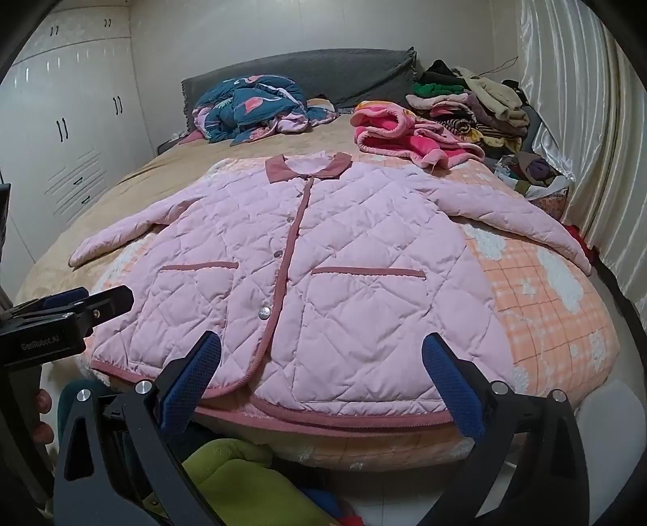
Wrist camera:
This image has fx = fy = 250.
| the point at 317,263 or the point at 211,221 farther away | point at 211,221 |
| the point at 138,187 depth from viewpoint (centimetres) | 87.8 |
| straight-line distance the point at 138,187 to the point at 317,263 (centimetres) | 108.7 |
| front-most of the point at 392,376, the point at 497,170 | point at 392,376 |
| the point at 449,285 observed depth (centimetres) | 26.3 |
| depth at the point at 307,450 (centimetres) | 21.6 |
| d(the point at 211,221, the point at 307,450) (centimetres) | 41.4 |
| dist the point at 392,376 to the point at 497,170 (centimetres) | 166.3 |
